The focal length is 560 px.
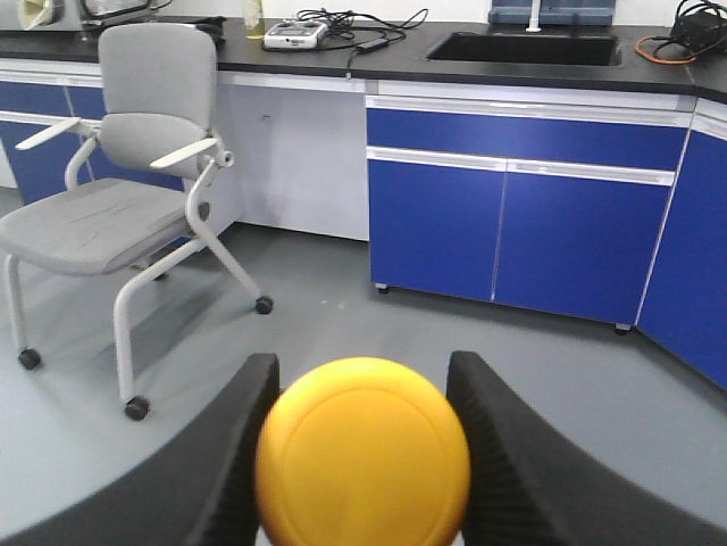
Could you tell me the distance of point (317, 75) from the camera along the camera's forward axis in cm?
154.7

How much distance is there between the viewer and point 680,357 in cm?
152.3

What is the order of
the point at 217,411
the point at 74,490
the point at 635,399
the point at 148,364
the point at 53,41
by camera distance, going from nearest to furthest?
1. the point at 217,411
2. the point at 74,490
3. the point at 635,399
4. the point at 148,364
5. the point at 53,41

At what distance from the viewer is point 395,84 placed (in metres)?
1.50

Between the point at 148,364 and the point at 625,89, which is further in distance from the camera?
the point at 148,364

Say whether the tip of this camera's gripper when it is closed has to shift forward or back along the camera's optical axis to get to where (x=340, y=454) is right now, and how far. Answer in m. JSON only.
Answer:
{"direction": "back", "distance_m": 0.031}

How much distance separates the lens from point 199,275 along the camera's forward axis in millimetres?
2071

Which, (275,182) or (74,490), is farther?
(275,182)

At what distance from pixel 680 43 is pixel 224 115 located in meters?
1.50

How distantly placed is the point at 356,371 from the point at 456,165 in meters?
1.51

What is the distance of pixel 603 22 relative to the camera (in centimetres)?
183.0

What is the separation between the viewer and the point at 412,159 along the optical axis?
159.1 centimetres

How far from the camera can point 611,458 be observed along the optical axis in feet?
4.33

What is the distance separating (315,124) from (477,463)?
2.00 meters

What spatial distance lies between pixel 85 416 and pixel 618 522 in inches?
65.39

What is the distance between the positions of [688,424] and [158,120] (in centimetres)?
163.5

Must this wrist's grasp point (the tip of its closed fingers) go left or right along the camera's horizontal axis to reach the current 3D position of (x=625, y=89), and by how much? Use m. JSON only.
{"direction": "right", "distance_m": 0.606}

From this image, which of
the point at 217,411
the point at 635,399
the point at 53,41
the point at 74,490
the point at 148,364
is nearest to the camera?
the point at 217,411

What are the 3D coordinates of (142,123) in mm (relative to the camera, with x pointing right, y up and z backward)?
(-648, 387, -1659)

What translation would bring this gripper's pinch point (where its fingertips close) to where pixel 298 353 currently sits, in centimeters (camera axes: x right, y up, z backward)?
(-19.5, -26.3, -155.6)

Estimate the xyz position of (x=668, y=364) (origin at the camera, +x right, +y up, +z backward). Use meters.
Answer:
(0.853, -0.306, -1.586)

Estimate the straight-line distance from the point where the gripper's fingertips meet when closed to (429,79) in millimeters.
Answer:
1424

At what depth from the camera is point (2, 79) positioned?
196.0 centimetres

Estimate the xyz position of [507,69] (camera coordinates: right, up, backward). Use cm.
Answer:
(36.5, 47.1, -143.5)

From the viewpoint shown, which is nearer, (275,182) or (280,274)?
(280,274)

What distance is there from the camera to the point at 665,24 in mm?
1819

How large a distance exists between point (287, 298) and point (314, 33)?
0.86 metres
